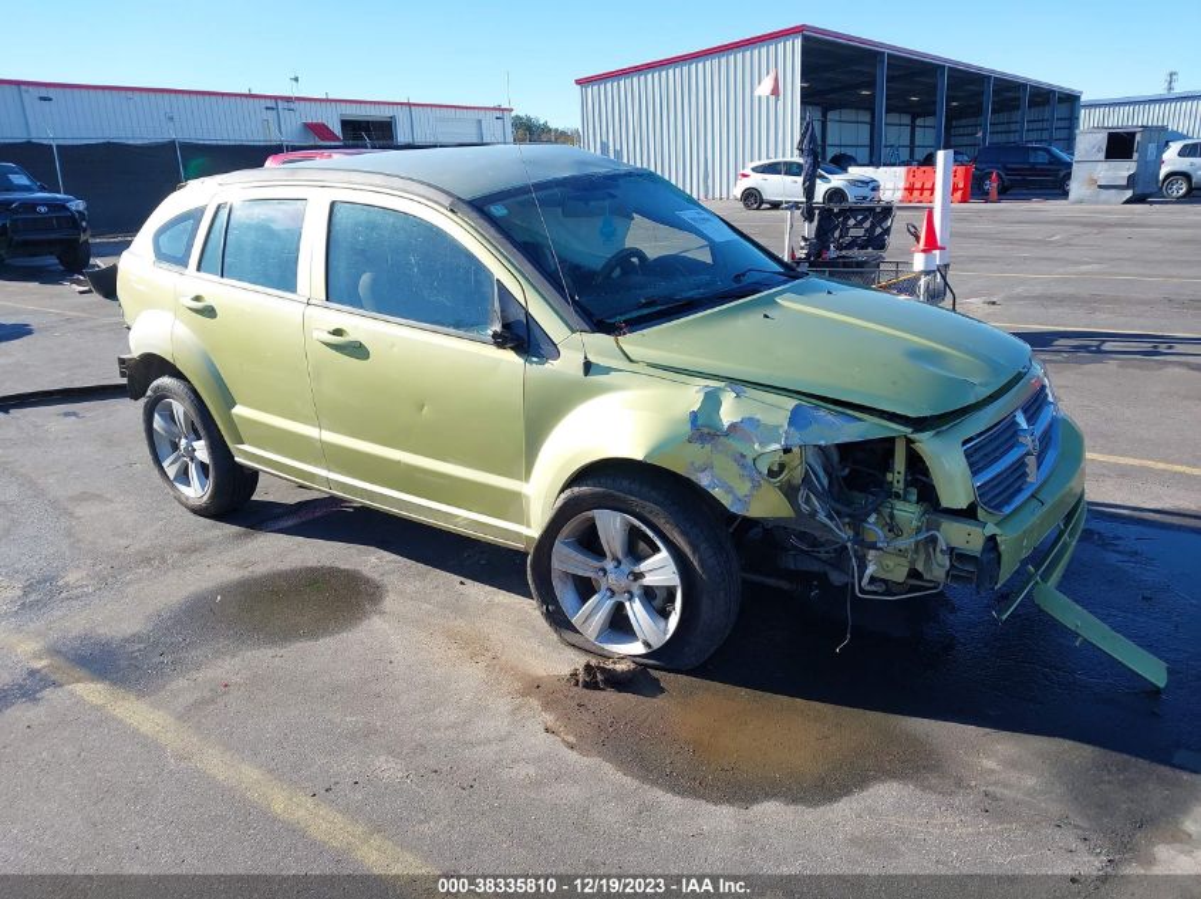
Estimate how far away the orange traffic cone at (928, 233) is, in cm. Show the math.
Edges: (930, 208), (930, 252)
Real size ~ 36.0 cm
Apparent size = 252 - 208 = 44 px
Focal length ~ 960 px
Distance from the camera = focal length * real size / apparent size = 960 * 36.0 / 44 = 785.5 cm
